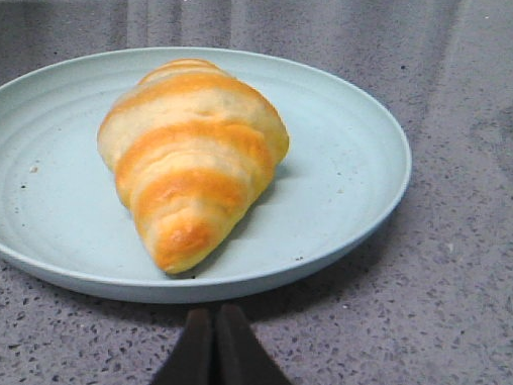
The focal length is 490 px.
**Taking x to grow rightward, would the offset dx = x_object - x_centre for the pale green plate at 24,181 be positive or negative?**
negative

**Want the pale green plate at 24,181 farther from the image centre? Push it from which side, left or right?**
right

